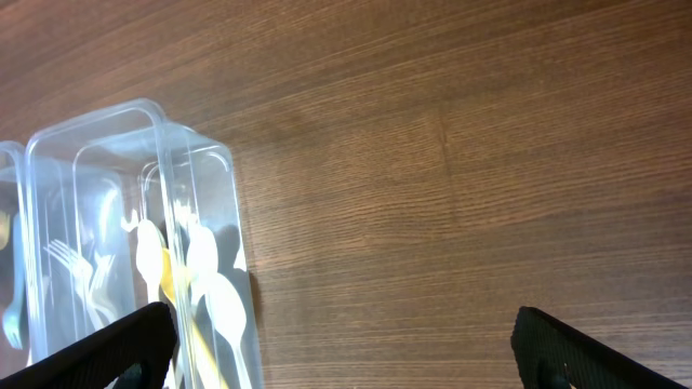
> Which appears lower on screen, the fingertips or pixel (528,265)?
the fingertips
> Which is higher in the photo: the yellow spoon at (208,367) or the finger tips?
the finger tips
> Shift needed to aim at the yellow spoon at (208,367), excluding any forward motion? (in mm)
123 mm left, then 203 mm down
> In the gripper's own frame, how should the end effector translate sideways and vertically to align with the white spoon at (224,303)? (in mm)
105 mm left, then 144 mm down
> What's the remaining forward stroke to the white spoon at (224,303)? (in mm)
166 mm
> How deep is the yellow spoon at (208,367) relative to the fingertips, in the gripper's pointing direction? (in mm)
148 mm
